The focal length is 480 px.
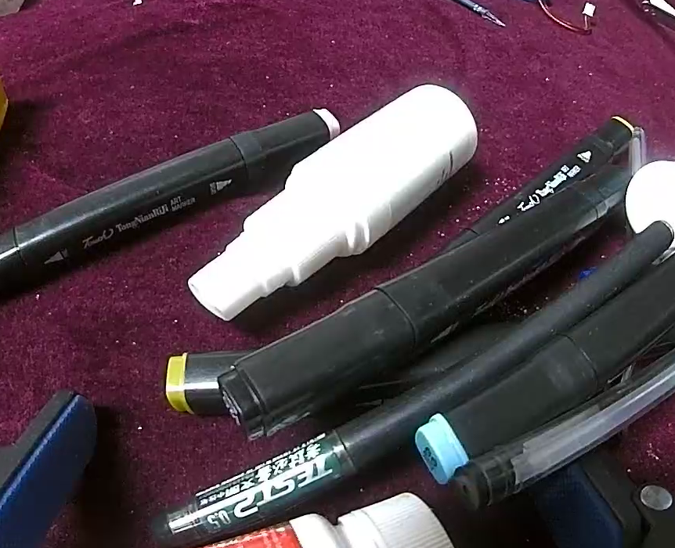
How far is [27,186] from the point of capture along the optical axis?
0.147 m

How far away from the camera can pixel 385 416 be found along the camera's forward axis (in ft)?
0.313

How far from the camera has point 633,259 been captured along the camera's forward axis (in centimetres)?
11.0

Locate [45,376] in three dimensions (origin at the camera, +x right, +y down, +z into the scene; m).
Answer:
(-0.077, 0.028, 0.110)

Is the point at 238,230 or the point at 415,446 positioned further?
the point at 238,230

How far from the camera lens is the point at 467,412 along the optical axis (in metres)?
0.089

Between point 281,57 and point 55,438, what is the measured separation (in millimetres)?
175

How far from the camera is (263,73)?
188 mm

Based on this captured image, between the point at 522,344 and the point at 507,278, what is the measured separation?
19 millimetres

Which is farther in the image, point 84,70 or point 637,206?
point 84,70

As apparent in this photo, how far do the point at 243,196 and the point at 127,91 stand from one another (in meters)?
0.084

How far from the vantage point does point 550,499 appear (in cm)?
8.6

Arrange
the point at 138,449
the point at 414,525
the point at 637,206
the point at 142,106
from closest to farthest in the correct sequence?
the point at 414,525 → the point at 138,449 → the point at 637,206 → the point at 142,106

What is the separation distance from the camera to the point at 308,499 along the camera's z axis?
0.094m

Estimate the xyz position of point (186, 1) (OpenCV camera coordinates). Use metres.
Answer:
(-0.082, -0.152, 0.229)

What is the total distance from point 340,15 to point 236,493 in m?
0.222

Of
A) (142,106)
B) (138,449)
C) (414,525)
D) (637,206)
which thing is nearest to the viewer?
(414,525)

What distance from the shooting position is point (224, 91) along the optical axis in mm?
180

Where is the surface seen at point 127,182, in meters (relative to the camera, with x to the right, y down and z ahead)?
(-0.062, -0.027, 0.132)

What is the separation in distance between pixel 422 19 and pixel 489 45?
0.128ft

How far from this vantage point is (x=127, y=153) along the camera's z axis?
6.20 inches

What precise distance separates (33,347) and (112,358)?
0.084 feet

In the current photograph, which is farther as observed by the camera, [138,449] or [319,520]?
[138,449]
